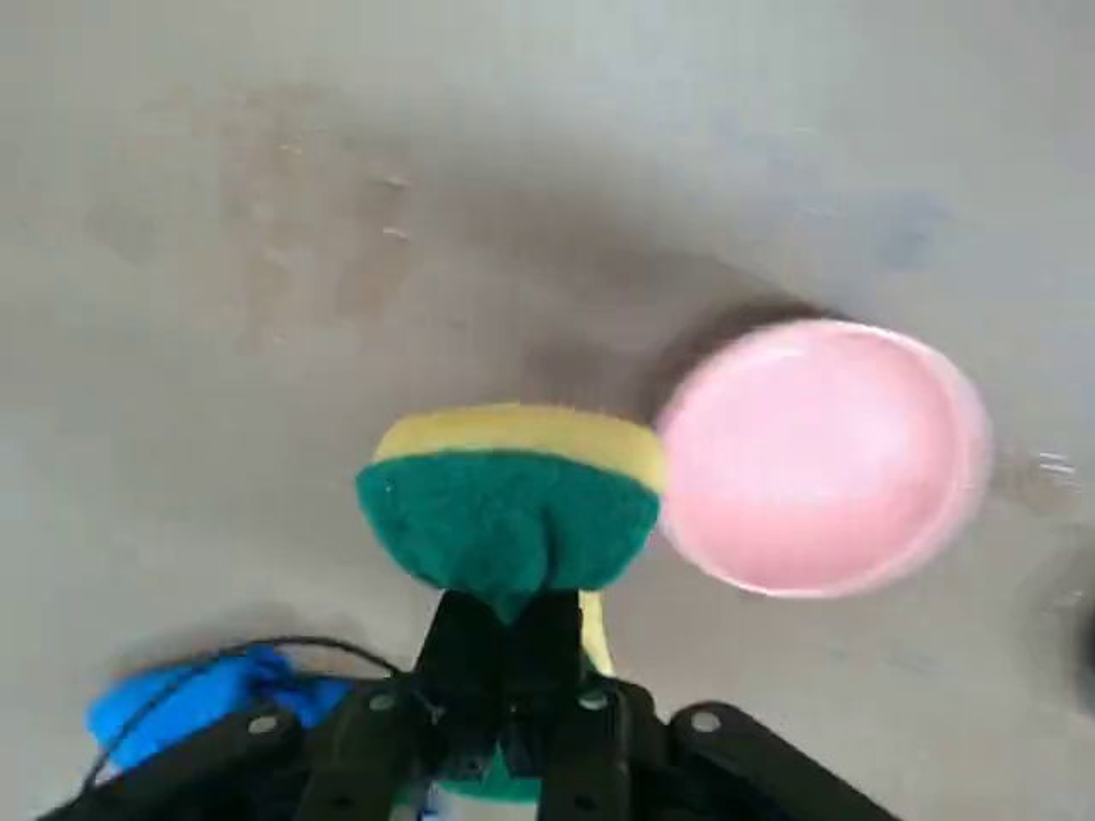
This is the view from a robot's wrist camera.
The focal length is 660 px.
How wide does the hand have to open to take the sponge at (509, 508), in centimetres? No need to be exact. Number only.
6

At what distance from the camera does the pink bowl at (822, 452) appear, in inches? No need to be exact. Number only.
13

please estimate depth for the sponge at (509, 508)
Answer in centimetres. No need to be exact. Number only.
14

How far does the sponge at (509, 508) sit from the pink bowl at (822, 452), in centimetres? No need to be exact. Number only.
24

